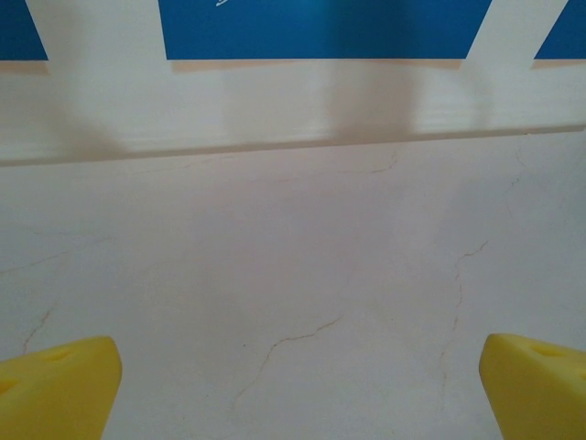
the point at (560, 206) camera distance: 0.51 meters.
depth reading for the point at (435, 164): 0.55 meters.
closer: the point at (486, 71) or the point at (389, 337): The point at (389, 337).
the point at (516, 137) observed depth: 0.63 meters.
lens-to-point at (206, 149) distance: 0.52 meters.
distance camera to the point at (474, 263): 0.42 meters.
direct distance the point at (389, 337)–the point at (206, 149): 0.35 meters.
